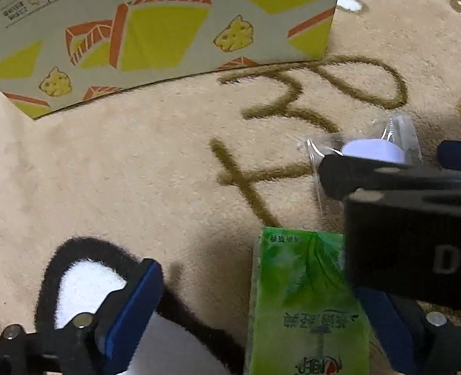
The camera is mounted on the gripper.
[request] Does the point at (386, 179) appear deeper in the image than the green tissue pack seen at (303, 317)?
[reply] no
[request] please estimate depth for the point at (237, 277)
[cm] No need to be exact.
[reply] That's 14 centimetres.
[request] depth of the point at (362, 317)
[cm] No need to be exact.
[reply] I'd estimate 10 centimetres.
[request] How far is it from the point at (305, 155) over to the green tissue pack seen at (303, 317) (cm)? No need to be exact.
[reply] About 9 centimetres, straight-line.
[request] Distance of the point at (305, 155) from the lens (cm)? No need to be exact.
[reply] Maybe 16 centimetres.
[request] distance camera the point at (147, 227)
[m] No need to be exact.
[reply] About 0.15 metres from the camera.
